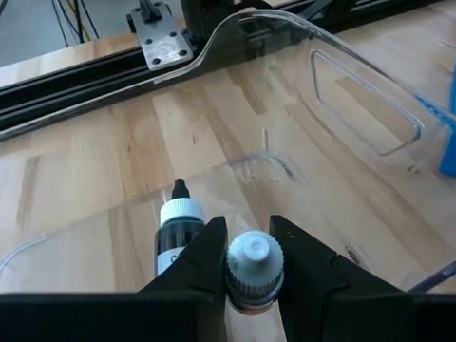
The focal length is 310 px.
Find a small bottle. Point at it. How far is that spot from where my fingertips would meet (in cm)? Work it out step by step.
Where the fingertips would meet: at (250, 227), depth ≈ 11.0 cm
Small bottle: at (182, 215), depth ≈ 18.2 cm
Forward = object depth − fingertip depth = 18.2 − 11.0 = 7.2 cm
Right of the fingertips ≈ -3.3 cm
Down from the fingertips ≈ 0.5 cm
Straight-line distance = √(forward² + right² + down²) = √(7.2² + (-3.3)² + 0.5²) = 7.9 cm
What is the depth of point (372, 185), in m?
0.22
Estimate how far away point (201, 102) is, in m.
0.31
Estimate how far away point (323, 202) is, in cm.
21.3
